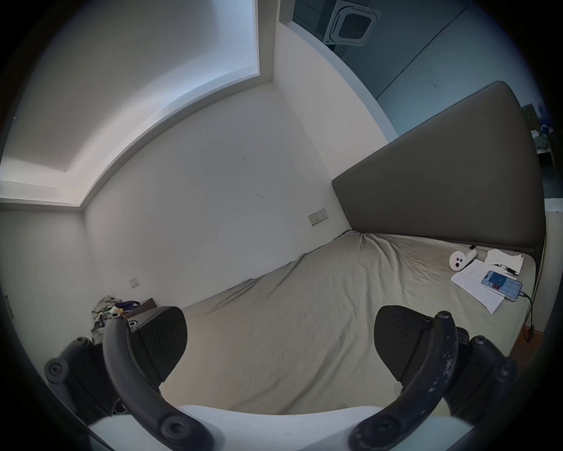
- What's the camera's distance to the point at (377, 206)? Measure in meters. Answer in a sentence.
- The point at (377, 206) lies at roughly 0.934 m from the camera.
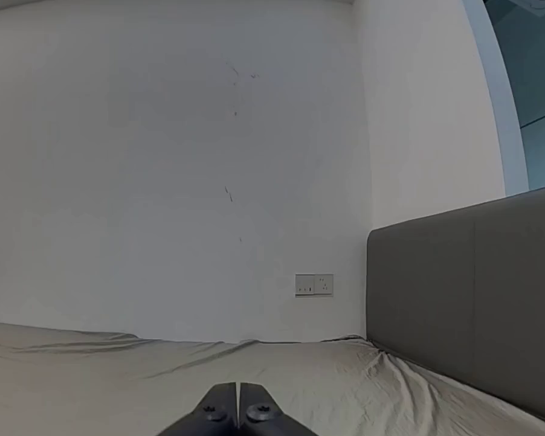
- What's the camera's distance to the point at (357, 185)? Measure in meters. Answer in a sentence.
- The point at (357, 185) lies at roughly 1.628 m from the camera.
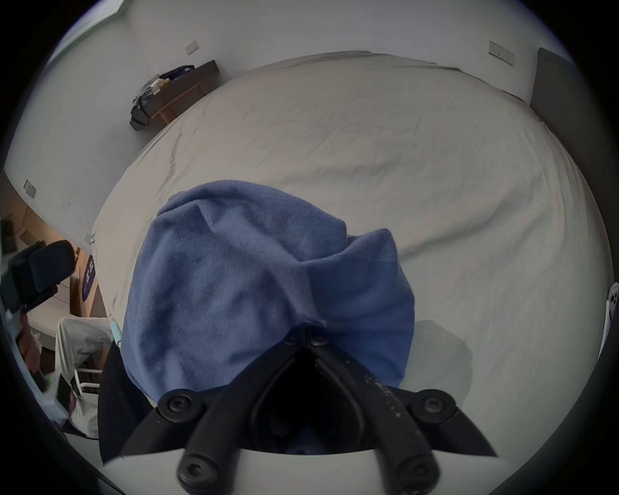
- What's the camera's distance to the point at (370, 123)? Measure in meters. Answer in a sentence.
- The point at (370, 123) lies at roughly 0.217 m from the camera.
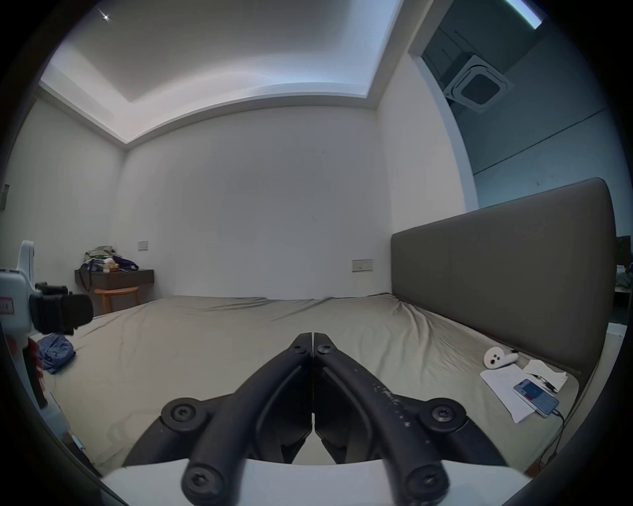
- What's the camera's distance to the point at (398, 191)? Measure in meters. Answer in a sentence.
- The point at (398, 191) lies at roughly 1.380 m from the camera.
